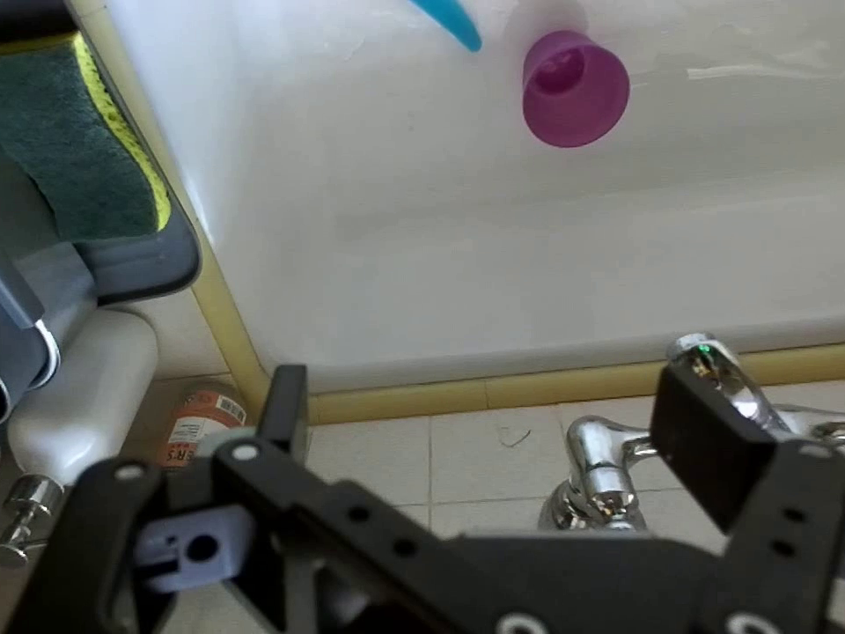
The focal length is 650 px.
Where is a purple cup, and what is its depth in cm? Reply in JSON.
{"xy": [576, 76], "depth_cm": 49.5}
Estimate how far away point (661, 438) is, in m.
0.158
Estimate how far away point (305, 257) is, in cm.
61.7
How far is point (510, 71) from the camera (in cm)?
54.9
